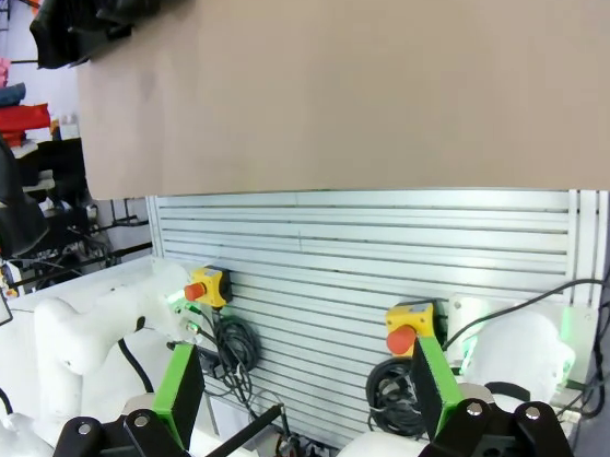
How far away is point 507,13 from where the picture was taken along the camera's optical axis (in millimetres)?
346

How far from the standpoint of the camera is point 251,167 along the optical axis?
1.989 feet

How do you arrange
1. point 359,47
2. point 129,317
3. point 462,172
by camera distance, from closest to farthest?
1. point 462,172
2. point 359,47
3. point 129,317

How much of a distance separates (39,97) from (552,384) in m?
4.106

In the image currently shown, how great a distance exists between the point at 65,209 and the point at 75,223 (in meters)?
0.218

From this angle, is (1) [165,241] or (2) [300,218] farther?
(1) [165,241]

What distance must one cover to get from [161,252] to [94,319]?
1.071 ft

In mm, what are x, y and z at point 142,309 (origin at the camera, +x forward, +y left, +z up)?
(867, 381, -190)

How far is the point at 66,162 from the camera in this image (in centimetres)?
180.7

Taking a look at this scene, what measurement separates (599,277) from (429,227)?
0.916 ft

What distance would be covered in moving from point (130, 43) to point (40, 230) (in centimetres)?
43.9

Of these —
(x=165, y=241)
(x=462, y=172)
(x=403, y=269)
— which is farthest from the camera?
(x=165, y=241)

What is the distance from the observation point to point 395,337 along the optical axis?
57.5 cm

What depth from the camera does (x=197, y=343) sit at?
39.77 inches

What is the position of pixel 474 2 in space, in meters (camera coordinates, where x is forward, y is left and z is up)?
(0.363, -0.189, 0.251)

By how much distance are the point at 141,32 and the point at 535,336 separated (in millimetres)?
889

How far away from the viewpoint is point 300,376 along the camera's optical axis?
0.845 meters

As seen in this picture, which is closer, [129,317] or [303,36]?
[303,36]

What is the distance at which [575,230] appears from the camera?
0.465 meters

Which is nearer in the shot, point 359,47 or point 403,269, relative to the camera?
point 359,47

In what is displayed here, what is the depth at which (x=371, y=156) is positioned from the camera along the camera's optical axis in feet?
1.597

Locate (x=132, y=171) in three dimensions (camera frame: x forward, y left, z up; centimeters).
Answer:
(81.2, 37.8, 12.8)

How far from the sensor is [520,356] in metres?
0.449
